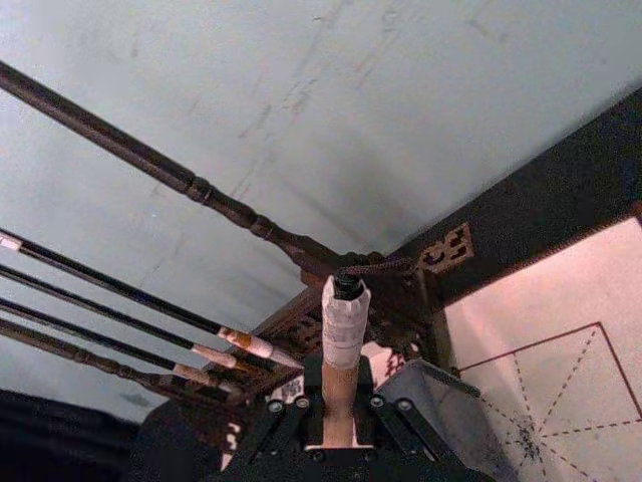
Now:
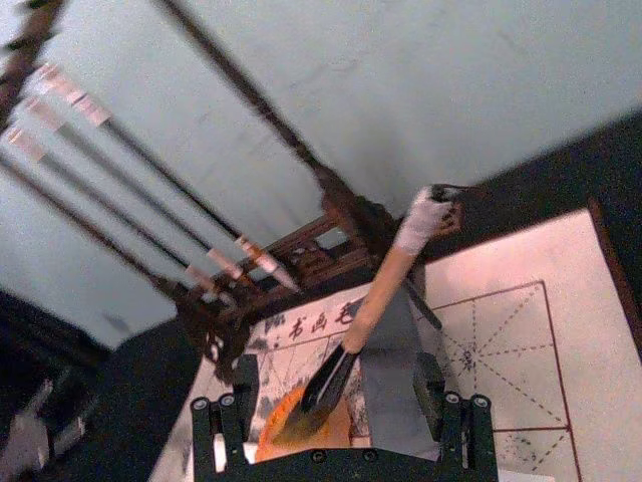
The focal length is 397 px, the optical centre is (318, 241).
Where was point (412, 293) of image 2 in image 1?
[437, 370]
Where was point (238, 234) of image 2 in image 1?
[217, 327]
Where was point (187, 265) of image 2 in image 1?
[173, 364]
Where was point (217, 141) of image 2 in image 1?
[178, 209]
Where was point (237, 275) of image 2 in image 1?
[230, 365]
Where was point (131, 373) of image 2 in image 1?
[160, 454]
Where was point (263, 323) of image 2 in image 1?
[279, 392]
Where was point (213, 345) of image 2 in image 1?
[228, 434]
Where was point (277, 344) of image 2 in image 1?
hidden
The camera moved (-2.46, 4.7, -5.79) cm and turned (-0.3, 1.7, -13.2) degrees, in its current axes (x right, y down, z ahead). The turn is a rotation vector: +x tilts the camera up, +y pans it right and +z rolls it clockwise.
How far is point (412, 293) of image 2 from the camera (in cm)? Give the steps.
Match in image 1: (437, 370)
Lens distortion: small
Without the rotation = (437, 370) rotated by (0.3, -1.7, 13.2) degrees = (392, 389)
Shift in y = 389 - 293 = 96 px
Pixels from centre = 389 - 241 = 148 px
Depth = (focal length * move down - pixels from centre * move ahead) / shift = (397 * 4.7 - 148 * (-5.79)) / 96 = (1865.9 - (-856.92)) / 96 = 2722.82 / 96 = 28.4 cm
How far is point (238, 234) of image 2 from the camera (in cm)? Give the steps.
Match in image 1: (217, 327)
Lens distortion: small
Without the rotation = (217, 327) rotated by (0.3, -1.7, 13.2) degrees = (188, 299)
Shift in y = 299 - 234 = 65 px
Pixels from centre = 299 - 241 = 58 px
Depth = (focal length * move down - pixels from centre * move ahead) / shift = (397 * 4.7 - 58 * (-5.79)) / 65 = (1865.9 - (-335.82)) / 65 = 2201.72 / 65 = 33.9 cm
